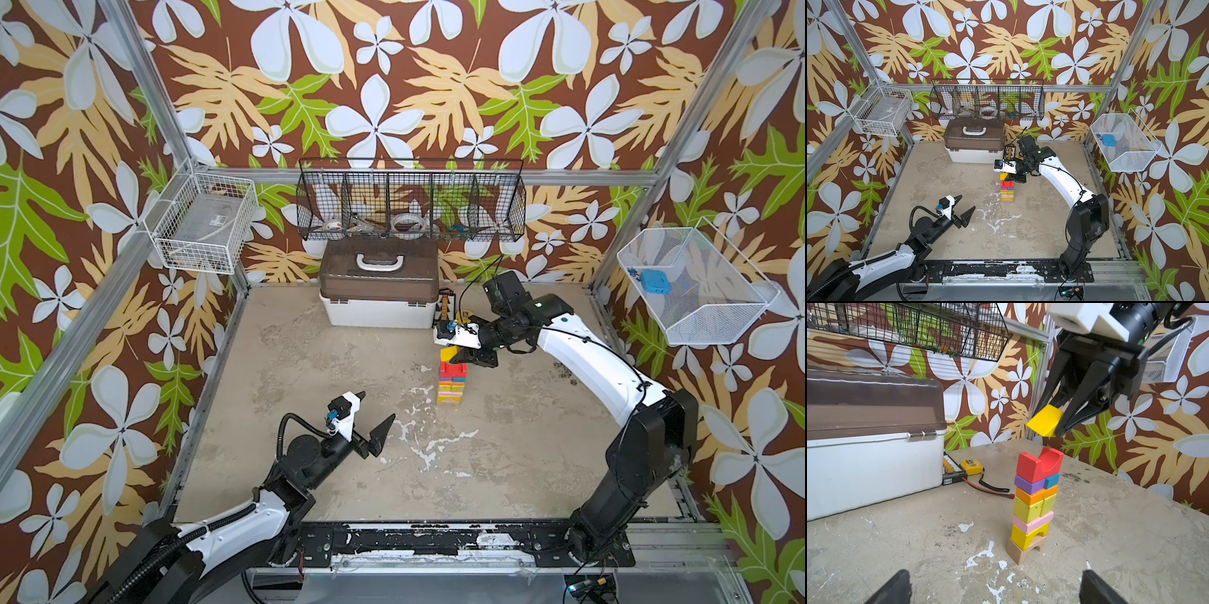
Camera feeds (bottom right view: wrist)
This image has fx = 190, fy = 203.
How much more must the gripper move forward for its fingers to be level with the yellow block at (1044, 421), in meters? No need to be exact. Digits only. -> 0.17
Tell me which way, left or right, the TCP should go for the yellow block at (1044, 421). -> right
